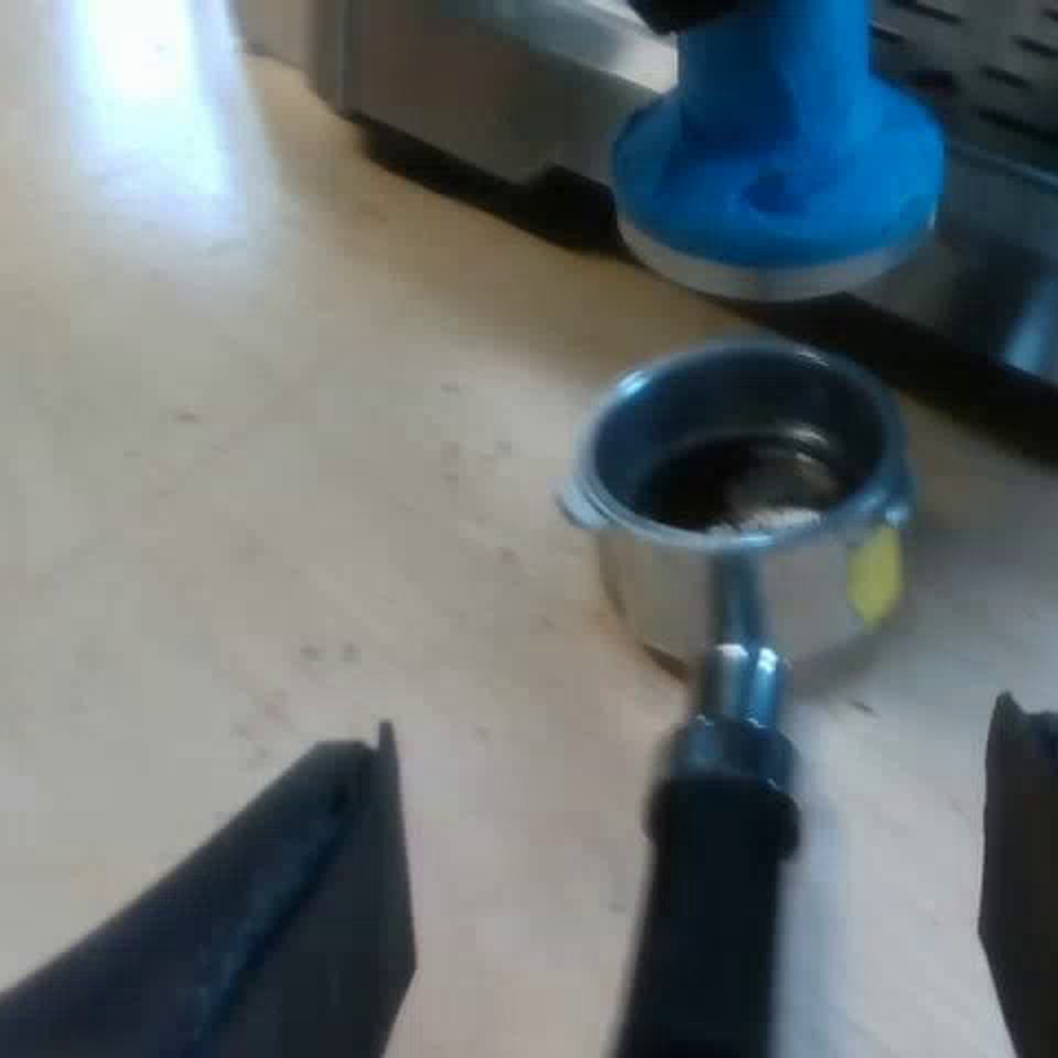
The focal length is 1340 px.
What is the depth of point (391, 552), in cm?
27.2
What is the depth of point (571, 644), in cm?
25.7
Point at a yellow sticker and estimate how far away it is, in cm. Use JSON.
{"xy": [878, 567], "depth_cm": 22.9}
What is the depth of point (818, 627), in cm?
23.2
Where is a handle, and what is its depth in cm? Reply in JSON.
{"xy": [721, 827], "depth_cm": 20.3}
